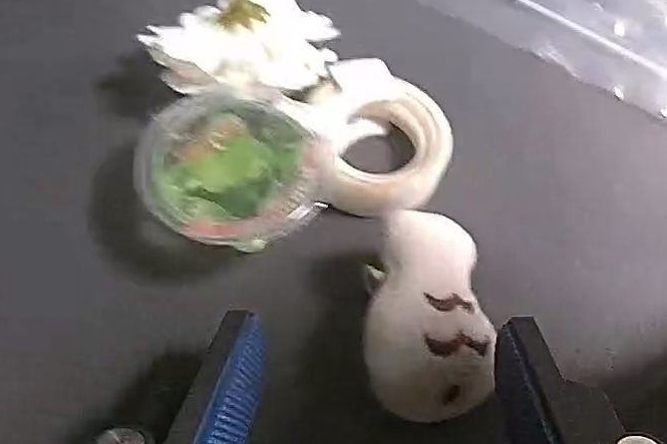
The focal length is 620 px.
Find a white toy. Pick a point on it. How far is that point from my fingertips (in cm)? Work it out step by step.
Where the fingertips would meet: at (377, 342), depth ~ 12.9 cm
White toy: at (425, 337), depth ~ 12.4 cm
Forward = object depth - fingertip depth = 12.4 - 12.9 = -0.5 cm
Right of the fingertips ~ 1.0 cm
Down from the fingertips ~ -0.2 cm
Straight-line distance = sqrt(forward**2 + right**2 + down**2) = sqrt((-0.5)**2 + 1.0**2 + (-0.2)**2) = 1.1 cm
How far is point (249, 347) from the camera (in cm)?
11.5
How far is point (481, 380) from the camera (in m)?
0.127
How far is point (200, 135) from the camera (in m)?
0.151
